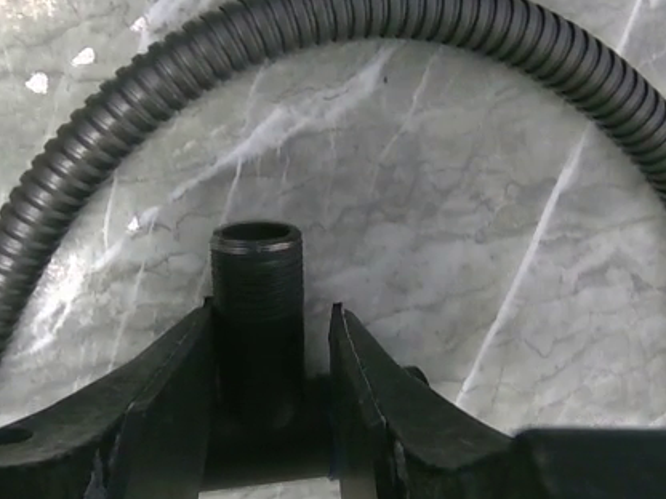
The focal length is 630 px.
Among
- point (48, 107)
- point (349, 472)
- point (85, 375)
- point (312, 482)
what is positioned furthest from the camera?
point (312, 482)

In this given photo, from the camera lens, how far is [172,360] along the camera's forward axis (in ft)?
0.356

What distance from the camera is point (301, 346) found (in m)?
0.147

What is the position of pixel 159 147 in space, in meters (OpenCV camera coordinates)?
(-0.038, -0.022, 0.135)

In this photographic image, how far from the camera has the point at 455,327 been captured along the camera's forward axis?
17.0 cm

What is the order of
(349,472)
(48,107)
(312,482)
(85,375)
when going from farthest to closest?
(312,482), (85,375), (48,107), (349,472)

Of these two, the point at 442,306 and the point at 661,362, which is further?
the point at 661,362

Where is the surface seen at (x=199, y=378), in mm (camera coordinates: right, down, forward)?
(-28, 27, 130)

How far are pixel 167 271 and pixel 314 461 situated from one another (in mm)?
57

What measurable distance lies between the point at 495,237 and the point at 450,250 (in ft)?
0.041

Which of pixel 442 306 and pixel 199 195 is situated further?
pixel 442 306

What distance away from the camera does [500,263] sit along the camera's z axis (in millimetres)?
167

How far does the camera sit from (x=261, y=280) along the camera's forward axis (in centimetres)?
13.3

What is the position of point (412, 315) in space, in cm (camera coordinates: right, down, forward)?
(2.0, 1.7, 16.6)

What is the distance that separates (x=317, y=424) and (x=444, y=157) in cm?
7.1

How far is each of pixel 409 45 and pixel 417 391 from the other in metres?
0.082

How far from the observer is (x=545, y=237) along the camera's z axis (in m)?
0.168

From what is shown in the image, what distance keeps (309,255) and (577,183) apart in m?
0.072

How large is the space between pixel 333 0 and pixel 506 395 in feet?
0.388

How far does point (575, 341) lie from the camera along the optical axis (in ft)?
0.598

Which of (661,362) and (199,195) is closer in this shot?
(199,195)

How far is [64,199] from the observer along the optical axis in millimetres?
129

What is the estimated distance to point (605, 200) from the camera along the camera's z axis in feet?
0.555
